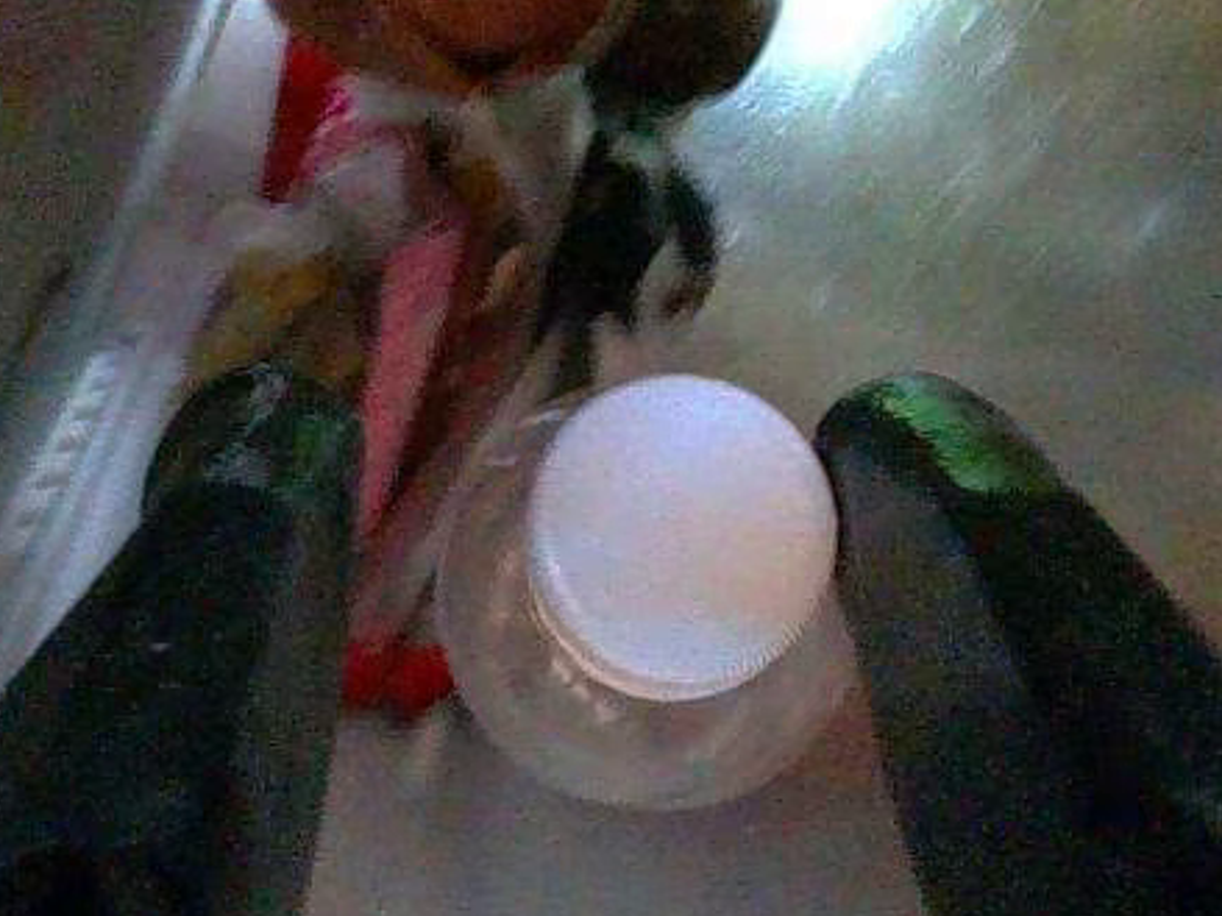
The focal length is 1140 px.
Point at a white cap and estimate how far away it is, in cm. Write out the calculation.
Position in the image: (686, 513)
Endpoints: (683, 377), (683, 700)
Span in pixels = 700 - 377 = 323 px
Actual span ≈ 2.9 cm
Depth = focal length * actual span / span in pixels = 1140 * 2.9 / 323 = 10.2 cm
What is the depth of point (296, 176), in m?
0.395
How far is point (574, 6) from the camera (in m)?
0.279
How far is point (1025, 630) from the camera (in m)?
0.068
